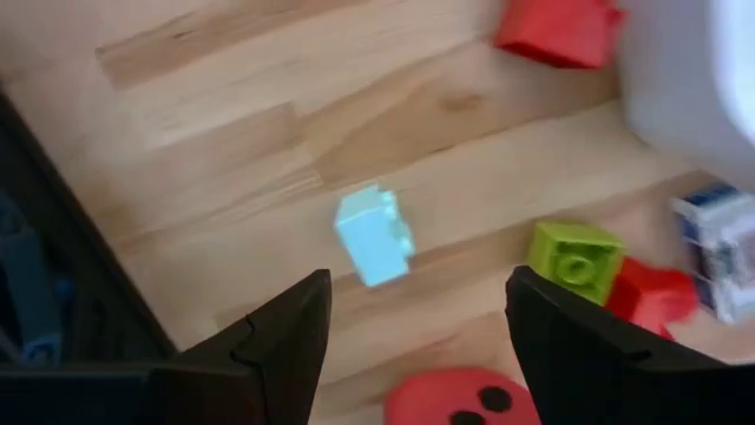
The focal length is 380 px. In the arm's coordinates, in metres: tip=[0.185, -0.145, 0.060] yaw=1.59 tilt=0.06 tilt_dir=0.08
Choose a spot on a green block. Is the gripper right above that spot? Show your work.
Green block: pixel (573, 260)
Where the gripper would land: (402, 191)
Offset right in the picture: about 0.075 m
Offset up in the picture: about -0.024 m
Picture right, in the arm's axes = (cos(yaw), sin(yaw)) = (cos(1.59), sin(1.59)) = (-0.019, 1.000)
Picture up, in the arm's axes = (-sin(yaw), cos(yaw)) = (-1.000, -0.019)
Move = offset right * picture right + offset up * picture up = 0.075 * (-0.019, 1.000) + (-0.024) * (-1.000, -0.019) = (0.023, 0.075) m
Goal = tip + move = (0.185, -0.145) + (0.023, 0.075) = (0.208, -0.070) m
Distance to move = sqrt(0.023^2 + 0.075^2) = 0.078 m
Lined up (within 0.02 m)? 0.078 >= 0.02, so no
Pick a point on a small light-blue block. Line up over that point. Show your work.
Small light-blue block: pixel (374, 236)
Where the gripper would land: (402, 191)
Offset right in the picture: about -0.013 m
Offset up in the picture: about -0.009 m
Picture right, in the arm's axes = (cos(yaw), sin(yaw)) = (cos(1.59), sin(1.59)) = (-0.019, 1.000)
Picture up, in the arm's axes = (-sin(yaw), cos(yaw)) = (-1.000, -0.019)
Move = offset right * picture right + offset up * picture up = -0.013 * (-0.019, 1.000) + (-0.009) * (-1.000, -0.019) = (0.009, -0.013) m
Goal = tip + move = (0.185, -0.145) + (0.009, -0.013) = (0.194, -0.158) m
Distance to move = sqrt(0.009^2 + (-0.013)^2) = 0.016 m
Lined up to begin with (within 0.02 m)? 0.016 < 0.02, so yes
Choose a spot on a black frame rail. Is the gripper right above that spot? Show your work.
Black frame rail: pixel (72, 272)
Where the gripper would land: (402, 191)
Offset right in the picture: about -0.150 m
Offset up in the picture: about -0.029 m
Picture right, in the arm's axes = (cos(yaw), sin(yaw)) = (cos(1.59), sin(1.59)) = (-0.019, 1.000)
Picture up, in the arm's axes = (-sin(yaw), cos(yaw)) = (-1.000, -0.019)
Move = offset right * picture right + offset up * picture up = -0.150 * (-0.019, 1.000) + (-0.029) * (-1.000, -0.019) = (0.032, -0.149) m
Goal = tip + move = (0.185, -0.145) + (0.032, -0.149) = (0.217, -0.294) m
Distance to move = sqrt(0.032^2 + (-0.149)^2) = 0.152 m
Lined up (within 0.02 m)? 0.152 >= 0.02, so no
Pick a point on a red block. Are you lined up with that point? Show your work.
Red block: pixel (656, 295)
Where the gripper would land: (402, 191)
Offset right in the picture: about 0.110 m
Offset up in the picture: about -0.038 m
Picture right, in the arm's axes = (cos(yaw), sin(yaw)) = (cos(1.59), sin(1.59)) = (-0.019, 1.000)
Picture up, in the arm's axes = (-sin(yaw), cos(yaw)) = (-1.000, -0.019)
Move = offset right * picture right + offset up * picture up = 0.110 * (-0.019, 1.000) + (-0.038) * (-1.000, -0.019) = (0.036, 0.111) m
Goal = tip + move = (0.185, -0.145) + (0.036, 0.111) = (0.221, -0.034) m
Distance to move = sqrt(0.036^2 + 0.111^2) = 0.117 m
Lined up (within 0.02 m)? 0.117 >= 0.02, so no
